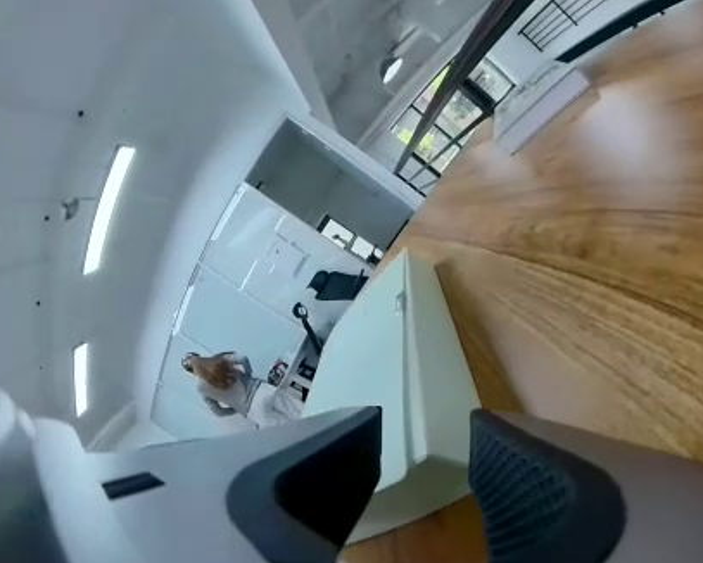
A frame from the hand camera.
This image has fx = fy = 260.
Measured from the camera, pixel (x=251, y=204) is 3.1 meters away.
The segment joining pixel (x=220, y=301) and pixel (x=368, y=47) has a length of 5.5 meters.
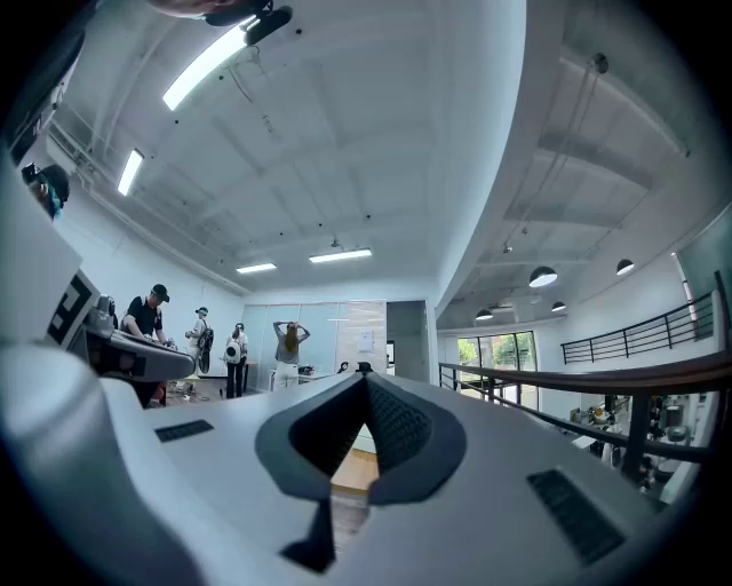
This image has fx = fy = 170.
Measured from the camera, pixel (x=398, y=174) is 2.4 meters away.
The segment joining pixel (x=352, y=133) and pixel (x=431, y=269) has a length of 3.1 meters.
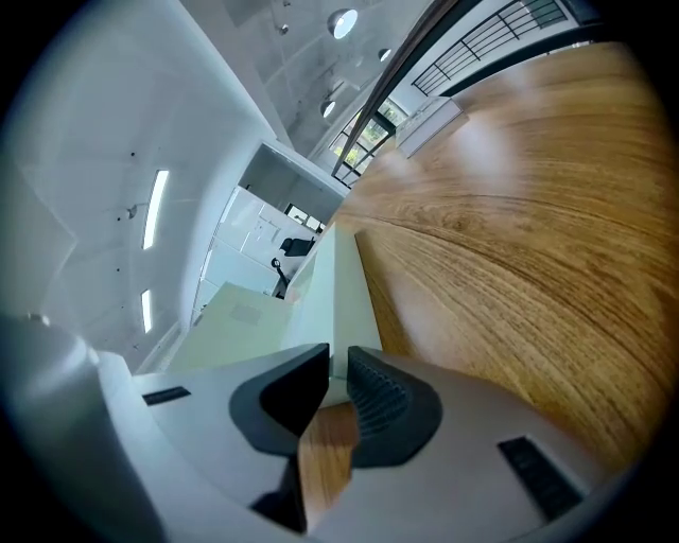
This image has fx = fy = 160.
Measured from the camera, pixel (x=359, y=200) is 0.5 meters away.
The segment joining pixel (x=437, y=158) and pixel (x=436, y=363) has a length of 0.3 meters.
